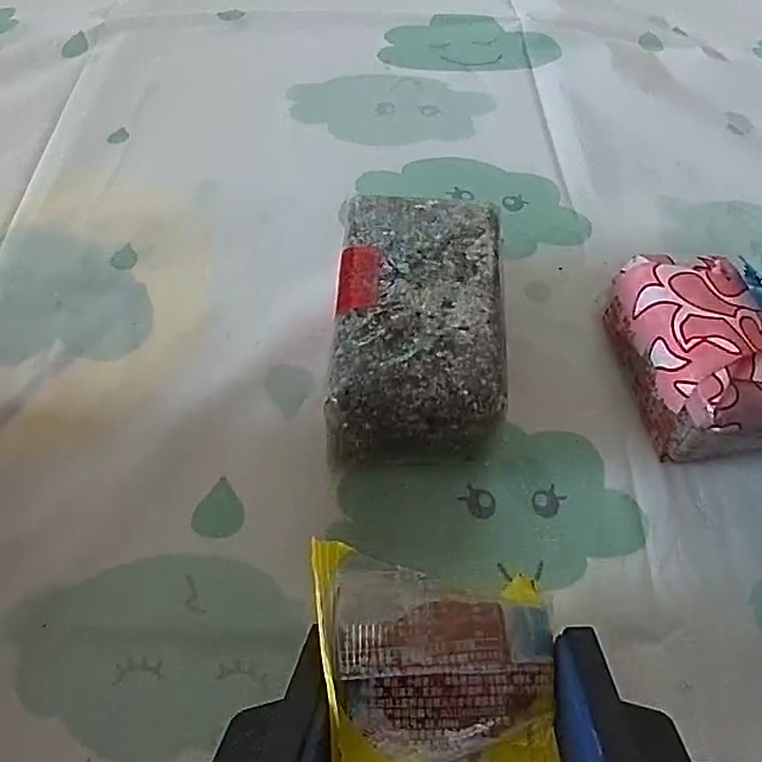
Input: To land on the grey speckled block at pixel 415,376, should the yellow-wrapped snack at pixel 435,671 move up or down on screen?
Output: up
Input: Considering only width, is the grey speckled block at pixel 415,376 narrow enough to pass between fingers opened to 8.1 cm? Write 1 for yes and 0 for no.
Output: 1
